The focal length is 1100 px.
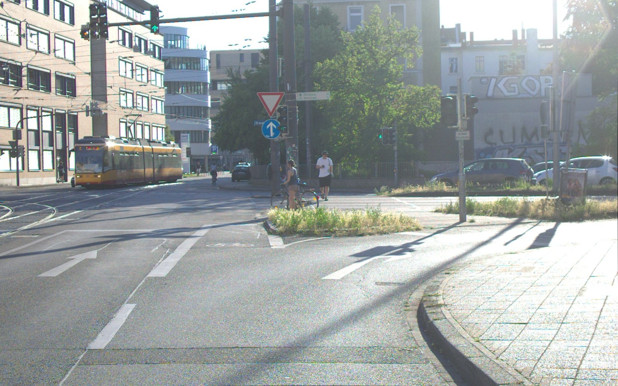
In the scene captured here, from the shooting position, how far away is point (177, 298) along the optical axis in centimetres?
1259

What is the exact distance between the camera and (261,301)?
12.4 meters

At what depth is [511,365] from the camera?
25.6 ft

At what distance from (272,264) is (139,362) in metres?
8.10

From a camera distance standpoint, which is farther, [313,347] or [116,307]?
[116,307]

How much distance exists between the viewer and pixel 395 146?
58.8m

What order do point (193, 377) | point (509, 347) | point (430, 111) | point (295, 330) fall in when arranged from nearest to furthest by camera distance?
point (193, 377) < point (509, 347) < point (295, 330) < point (430, 111)

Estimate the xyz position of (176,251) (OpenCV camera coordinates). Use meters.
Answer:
(-2.31, 1.10, 19.46)

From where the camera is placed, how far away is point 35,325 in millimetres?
10513

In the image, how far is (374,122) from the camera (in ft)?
199

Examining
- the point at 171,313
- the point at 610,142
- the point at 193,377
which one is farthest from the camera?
the point at 610,142

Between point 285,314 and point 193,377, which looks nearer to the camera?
point 193,377

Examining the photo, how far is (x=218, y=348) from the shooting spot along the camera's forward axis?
9.33 metres

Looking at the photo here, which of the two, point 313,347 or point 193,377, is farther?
point 313,347

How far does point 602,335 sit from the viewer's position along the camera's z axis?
8986 mm

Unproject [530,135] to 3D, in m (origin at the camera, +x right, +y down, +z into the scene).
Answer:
(13.60, -3.20, 66.94)

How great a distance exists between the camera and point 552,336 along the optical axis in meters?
9.12

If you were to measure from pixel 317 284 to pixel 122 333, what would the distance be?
14.3 ft

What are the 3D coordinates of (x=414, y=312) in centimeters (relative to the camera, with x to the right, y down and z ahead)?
(114, 131, 1173)

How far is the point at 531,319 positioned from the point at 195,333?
10.1 feet

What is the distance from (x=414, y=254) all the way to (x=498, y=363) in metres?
10.6

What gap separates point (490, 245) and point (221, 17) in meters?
15.9

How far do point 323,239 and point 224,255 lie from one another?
4.17 meters
